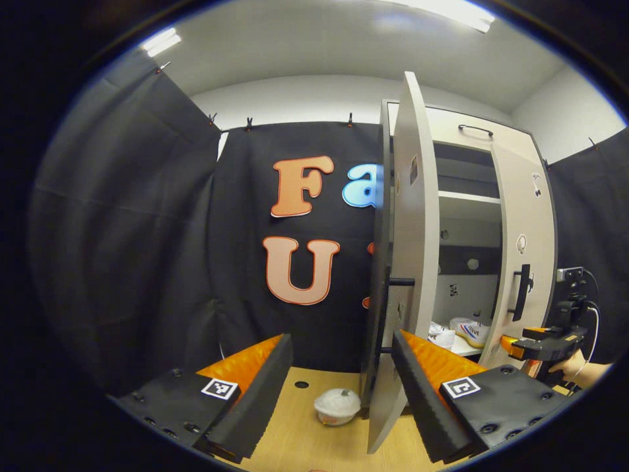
Question: I'd like the distance from the camera to the surface at (207, 128).
Answer: 34.0 inches

Question: Is it the surface at (276, 90) or the surface at (334, 138) that's closer to the camera?
Answer: the surface at (334, 138)

Question: From where the camera is, is the surface at (290, 103) the more distant one compared to the surface at (216, 290)?
Answer: yes

